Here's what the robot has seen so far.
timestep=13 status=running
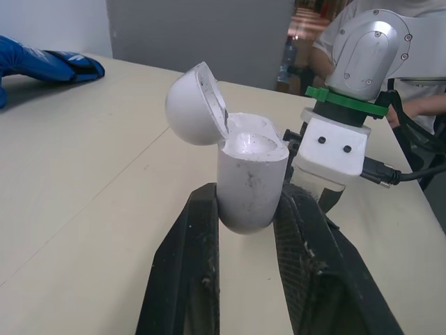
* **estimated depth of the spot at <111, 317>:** 187 mm.
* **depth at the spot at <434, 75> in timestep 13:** 200 mm.
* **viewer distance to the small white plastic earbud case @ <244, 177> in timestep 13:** 75 mm.
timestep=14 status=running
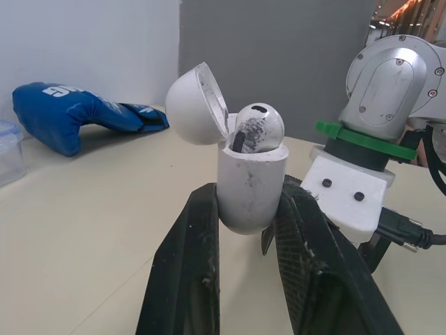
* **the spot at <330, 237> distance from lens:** 64 mm.
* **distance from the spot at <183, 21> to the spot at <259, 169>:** 872 mm.
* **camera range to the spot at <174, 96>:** 75 mm.
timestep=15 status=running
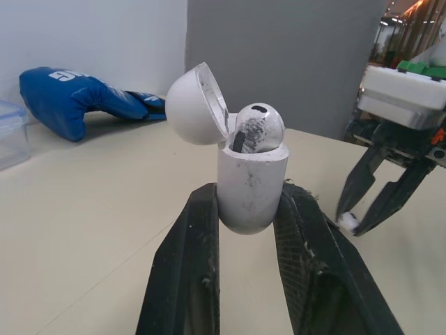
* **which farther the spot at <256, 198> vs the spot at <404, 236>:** The spot at <404, 236>.
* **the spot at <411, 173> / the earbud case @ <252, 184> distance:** 172 mm.
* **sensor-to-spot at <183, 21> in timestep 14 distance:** 816 mm.
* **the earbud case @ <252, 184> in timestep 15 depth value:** 75 mm.
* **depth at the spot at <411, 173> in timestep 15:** 193 mm.
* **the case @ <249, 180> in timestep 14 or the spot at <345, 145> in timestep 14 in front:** The case @ <249, 180> in timestep 14.
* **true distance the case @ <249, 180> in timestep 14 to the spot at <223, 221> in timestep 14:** 18 mm.
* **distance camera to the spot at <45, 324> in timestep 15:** 179 mm.
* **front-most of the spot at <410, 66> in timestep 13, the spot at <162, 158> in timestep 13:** The spot at <410, 66> in timestep 13.
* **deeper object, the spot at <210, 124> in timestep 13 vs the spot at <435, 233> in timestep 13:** The spot at <435, 233> in timestep 13.
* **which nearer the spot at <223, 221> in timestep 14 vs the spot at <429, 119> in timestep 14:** The spot at <223, 221> in timestep 14.
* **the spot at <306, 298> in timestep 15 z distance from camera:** 63 mm.
